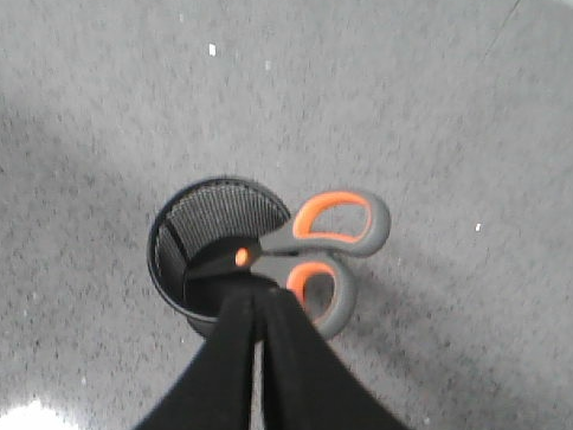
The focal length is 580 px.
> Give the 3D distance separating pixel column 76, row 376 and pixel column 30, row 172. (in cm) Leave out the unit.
17.0
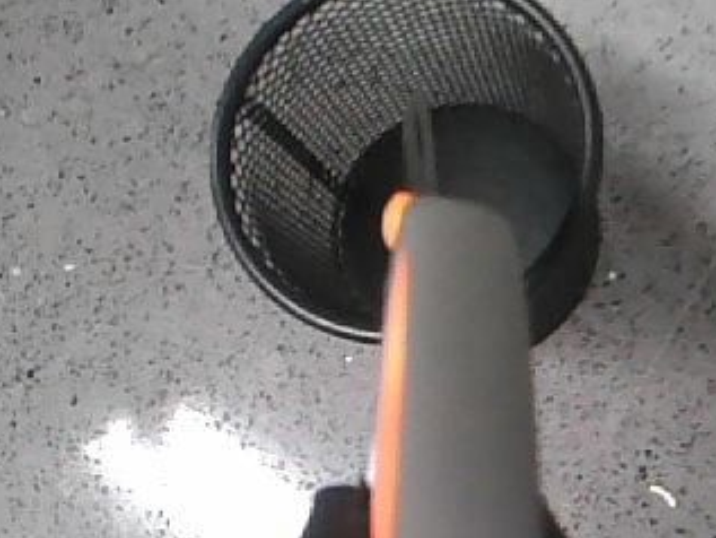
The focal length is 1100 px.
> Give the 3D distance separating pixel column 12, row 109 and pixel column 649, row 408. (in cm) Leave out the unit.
23.3
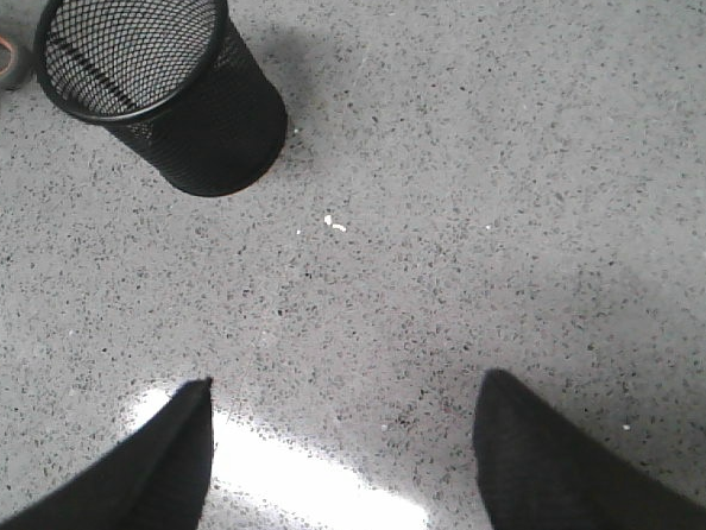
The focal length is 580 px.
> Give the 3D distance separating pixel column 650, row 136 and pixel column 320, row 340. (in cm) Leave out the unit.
19.4
